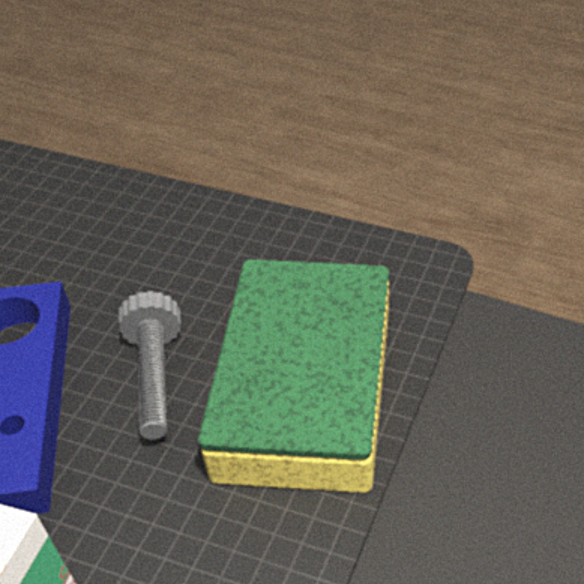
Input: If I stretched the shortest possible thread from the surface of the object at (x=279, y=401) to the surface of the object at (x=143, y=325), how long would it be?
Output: 1.9 cm
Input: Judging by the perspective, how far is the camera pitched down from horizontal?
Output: 45 degrees
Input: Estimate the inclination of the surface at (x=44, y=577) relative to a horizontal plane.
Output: 90 degrees
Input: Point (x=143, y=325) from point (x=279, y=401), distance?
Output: 9.0 cm
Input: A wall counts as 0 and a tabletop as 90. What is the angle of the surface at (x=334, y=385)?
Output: 90 degrees
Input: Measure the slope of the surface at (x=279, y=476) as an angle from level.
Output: 90 degrees
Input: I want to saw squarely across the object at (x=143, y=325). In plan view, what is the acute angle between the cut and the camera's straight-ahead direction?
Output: 83 degrees
